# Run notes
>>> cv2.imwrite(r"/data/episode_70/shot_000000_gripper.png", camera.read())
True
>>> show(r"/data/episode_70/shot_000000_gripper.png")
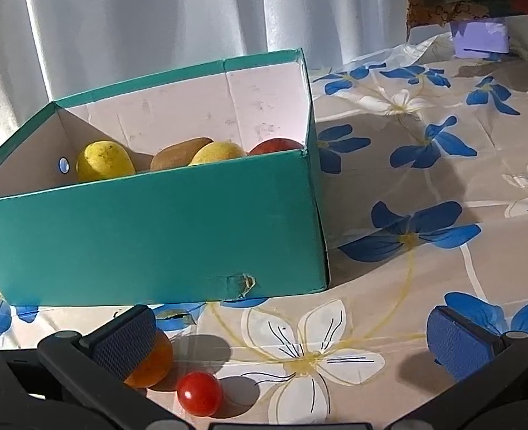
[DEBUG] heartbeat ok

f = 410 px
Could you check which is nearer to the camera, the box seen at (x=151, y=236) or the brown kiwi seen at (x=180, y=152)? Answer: the box
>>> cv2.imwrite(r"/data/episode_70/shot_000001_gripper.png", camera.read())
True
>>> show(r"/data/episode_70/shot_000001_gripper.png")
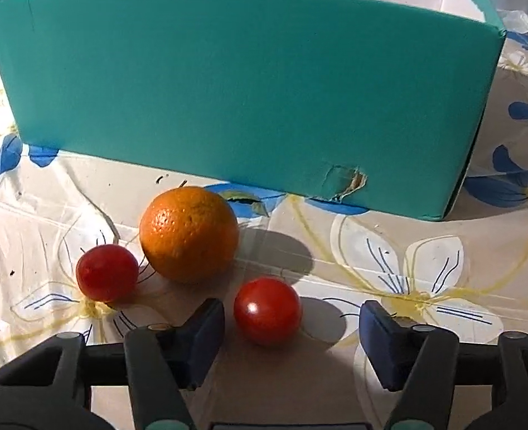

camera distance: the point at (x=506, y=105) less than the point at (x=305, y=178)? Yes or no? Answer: no
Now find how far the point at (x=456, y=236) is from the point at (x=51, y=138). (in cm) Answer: 25.5 centimeters
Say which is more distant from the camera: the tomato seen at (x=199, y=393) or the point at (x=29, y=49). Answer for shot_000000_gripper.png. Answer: the point at (x=29, y=49)
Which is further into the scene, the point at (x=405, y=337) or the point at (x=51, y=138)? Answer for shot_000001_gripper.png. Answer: the point at (x=51, y=138)
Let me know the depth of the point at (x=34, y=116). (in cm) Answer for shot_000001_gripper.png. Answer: 24.0 centimeters
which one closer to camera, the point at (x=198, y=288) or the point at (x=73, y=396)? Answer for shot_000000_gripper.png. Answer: the point at (x=73, y=396)
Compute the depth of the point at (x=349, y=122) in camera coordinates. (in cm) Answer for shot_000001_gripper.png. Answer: 18.2 centimeters
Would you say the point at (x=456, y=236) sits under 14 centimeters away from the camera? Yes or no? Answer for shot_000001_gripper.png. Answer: no
